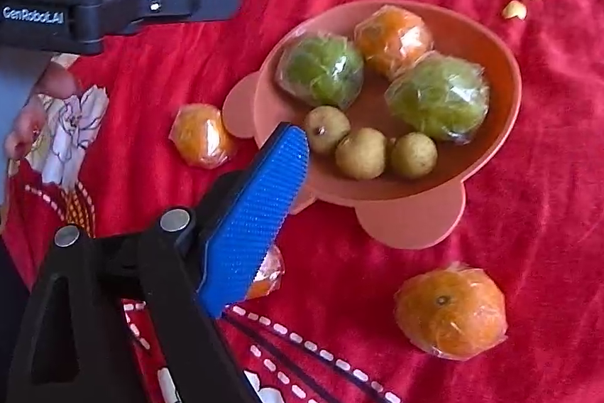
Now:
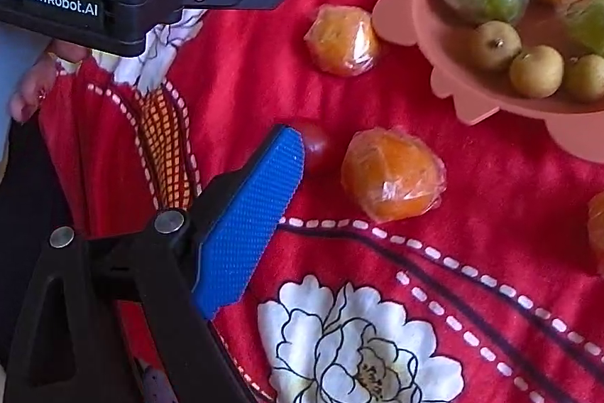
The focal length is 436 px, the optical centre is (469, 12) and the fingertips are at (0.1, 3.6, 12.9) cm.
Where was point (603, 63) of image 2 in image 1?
[423, 141]
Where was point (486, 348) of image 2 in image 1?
out of view
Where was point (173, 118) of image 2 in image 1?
[85, 214]
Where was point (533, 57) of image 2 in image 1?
[352, 142]
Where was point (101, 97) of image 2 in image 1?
[35, 197]
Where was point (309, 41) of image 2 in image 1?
[172, 140]
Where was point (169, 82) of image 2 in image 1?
[80, 182]
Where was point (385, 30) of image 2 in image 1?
[231, 125]
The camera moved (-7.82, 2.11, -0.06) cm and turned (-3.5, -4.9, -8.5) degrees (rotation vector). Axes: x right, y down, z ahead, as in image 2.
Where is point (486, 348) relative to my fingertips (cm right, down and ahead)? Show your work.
In image 1: out of view, so can't triangulate
Depth by eye ≈ 13.2 cm
Right of the camera ≈ 0.7 cm
Down from the camera ≈ 13.0 cm
From the fingertips = (right, down, depth) - fingertips = (0.7, 13.0, 13.2) - (0.1, 3.6, 12.9) = (0.6, 9.4, 0.3) cm
Would the fingertips close on that exact spot? no
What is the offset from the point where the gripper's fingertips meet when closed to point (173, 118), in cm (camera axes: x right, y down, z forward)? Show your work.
In image 1: (85, 214)
Lens distortion: too large to triangulate
Depth by eye ≈ 20.3 cm
Right of the camera ≈ -17.0 cm
Down from the camera ≈ 6.1 cm
From the fingertips = (right, down, depth) - fingertips = (-17.0, 6.1, 20.3) - (0.1, 3.6, 12.9) = (-17.1, 2.5, 7.4) cm
Would the fingertips close on that exact spot? no
